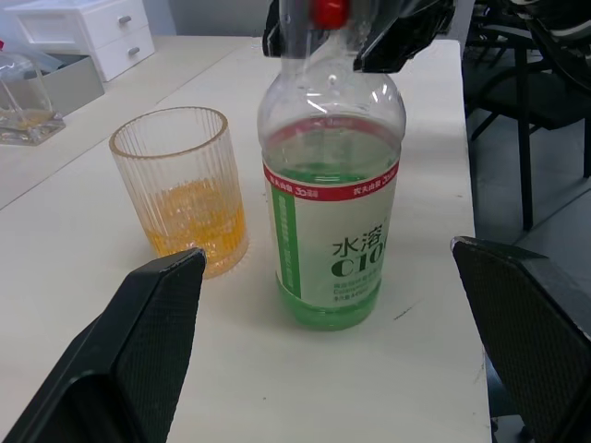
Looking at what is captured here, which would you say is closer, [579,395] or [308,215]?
[579,395]

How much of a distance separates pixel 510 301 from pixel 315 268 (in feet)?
0.359

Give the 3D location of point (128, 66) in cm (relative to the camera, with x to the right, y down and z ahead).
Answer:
(-28.1, -26.3, 62.1)

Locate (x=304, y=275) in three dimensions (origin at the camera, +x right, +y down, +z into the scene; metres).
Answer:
(0.006, 0.028, 0.185)

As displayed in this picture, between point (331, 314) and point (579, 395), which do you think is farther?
point (331, 314)

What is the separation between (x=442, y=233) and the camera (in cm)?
26.1

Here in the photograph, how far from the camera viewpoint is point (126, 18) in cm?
59.4

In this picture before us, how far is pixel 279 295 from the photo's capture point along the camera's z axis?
0.745 ft

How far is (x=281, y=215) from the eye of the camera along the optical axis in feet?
0.559

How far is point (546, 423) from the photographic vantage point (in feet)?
0.211

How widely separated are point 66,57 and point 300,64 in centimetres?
53.1

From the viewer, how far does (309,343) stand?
7.85 inches

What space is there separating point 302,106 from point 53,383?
0.387 feet

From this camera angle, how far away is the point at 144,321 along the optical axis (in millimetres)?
64

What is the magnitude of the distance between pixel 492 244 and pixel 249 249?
0.640 feet

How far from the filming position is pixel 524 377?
0.070 metres

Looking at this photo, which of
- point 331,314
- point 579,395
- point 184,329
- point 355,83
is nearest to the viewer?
point 579,395

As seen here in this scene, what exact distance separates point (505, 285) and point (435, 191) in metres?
0.239

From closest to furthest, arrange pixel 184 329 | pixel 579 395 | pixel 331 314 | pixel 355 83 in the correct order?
pixel 579 395, pixel 184 329, pixel 355 83, pixel 331 314

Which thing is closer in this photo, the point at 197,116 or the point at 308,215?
the point at 308,215

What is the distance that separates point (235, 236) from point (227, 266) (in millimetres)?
21

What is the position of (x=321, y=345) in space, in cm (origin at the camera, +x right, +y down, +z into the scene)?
(1.6, 6.8, 19.8)

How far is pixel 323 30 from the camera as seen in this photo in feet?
0.417
